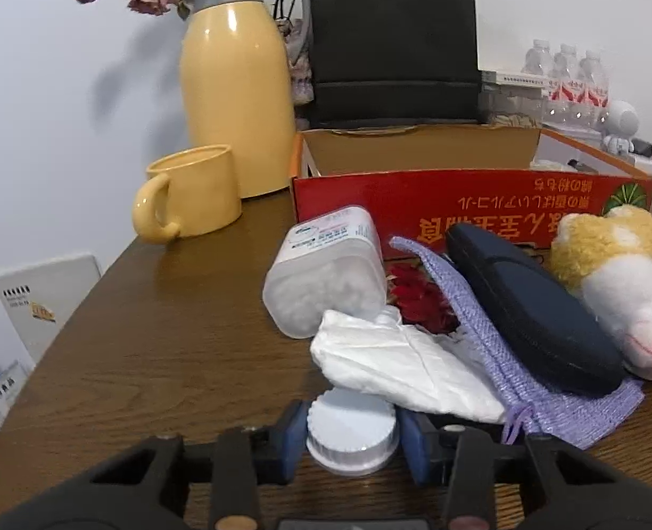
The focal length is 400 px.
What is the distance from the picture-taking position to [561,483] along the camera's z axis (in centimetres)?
6.2

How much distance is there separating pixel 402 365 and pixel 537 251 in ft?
0.70

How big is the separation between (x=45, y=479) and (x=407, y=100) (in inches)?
24.46

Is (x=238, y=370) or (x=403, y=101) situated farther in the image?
(x=403, y=101)

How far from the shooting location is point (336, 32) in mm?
529

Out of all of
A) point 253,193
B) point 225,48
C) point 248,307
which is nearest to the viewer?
point 248,307

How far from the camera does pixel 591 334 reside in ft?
0.45

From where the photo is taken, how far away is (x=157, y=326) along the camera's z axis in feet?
0.83

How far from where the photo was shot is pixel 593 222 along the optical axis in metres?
0.19

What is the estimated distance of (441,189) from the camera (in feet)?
0.88

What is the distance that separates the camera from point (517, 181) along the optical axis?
10.42 inches

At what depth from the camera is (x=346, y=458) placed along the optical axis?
126mm

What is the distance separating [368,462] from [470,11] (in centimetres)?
62.0

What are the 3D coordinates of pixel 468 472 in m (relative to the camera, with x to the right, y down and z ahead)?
(0.030, 0.044, 0.072)

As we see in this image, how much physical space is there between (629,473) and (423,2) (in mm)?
624

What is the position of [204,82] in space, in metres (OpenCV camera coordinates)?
(-0.142, -0.214, 0.409)

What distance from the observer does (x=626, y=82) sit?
0.60 metres

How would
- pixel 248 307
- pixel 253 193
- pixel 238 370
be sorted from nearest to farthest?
1. pixel 238 370
2. pixel 248 307
3. pixel 253 193

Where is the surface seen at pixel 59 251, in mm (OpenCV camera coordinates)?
(-657, -56, 817)

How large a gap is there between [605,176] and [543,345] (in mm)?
222

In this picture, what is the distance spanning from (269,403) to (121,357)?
4.50 inches

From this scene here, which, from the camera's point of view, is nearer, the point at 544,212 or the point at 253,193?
the point at 544,212

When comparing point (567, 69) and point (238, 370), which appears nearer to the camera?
point (238, 370)
